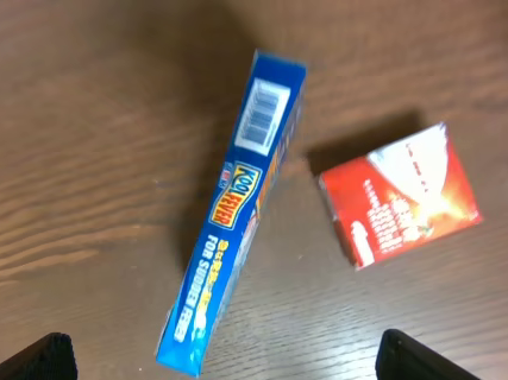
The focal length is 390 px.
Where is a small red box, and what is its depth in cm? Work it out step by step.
Position in the image: (399, 191)
Edge pixels: (334, 221), (463, 171)
Apparent span = sqrt((463 - 334)^2 + (221 - 171)^2) = 138 px
Actual span: about 8.9 cm
Depth = focal length * actual span / apparent span = 390 * 8.9 / 138 = 25.2 cm
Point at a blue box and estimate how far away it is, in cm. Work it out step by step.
Position in the image: (269, 113)
Edge pixels: (182, 371), (285, 61)
Apparent span = sqrt((285 - 182)^2 + (371 - 61)^2) = 327 px
Actual span: about 16.7 cm
Depth = focal length * actual span / apparent span = 390 * 16.7 / 327 = 19.9 cm
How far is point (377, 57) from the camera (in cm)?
28.0
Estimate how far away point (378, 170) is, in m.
0.253
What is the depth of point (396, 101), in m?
0.281
